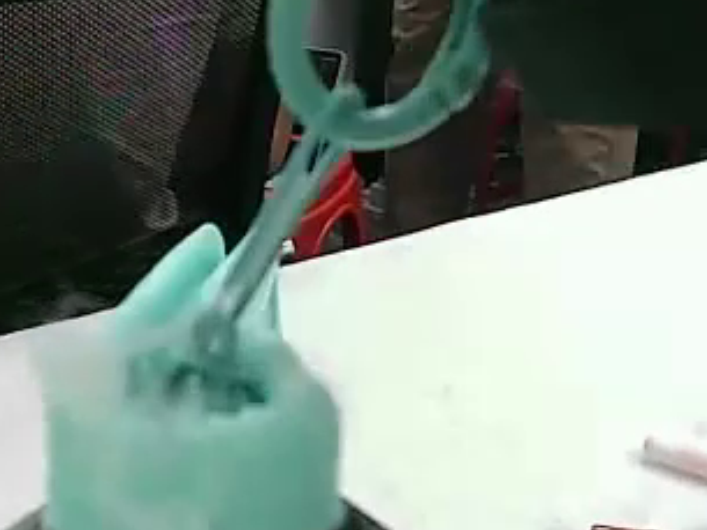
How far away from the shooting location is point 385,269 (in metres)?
0.617

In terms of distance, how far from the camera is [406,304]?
0.583 meters

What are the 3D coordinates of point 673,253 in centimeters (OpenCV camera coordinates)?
(18.6, -0.7, 64.1)

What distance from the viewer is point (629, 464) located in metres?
0.469

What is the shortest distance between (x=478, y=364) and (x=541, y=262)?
11.9cm

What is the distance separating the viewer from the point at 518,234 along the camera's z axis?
2.162 ft

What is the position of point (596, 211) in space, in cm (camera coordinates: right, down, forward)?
(15.3, -3.4, 69.1)

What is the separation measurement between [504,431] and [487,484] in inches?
1.54

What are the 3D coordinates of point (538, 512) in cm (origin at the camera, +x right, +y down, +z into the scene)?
(7.5, 10.1, 43.8)

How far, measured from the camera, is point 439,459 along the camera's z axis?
46.6 centimetres

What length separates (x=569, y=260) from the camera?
633 mm

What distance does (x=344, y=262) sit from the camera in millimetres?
625

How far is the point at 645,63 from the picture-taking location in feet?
0.276

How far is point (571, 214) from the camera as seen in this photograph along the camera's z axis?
27.04 inches
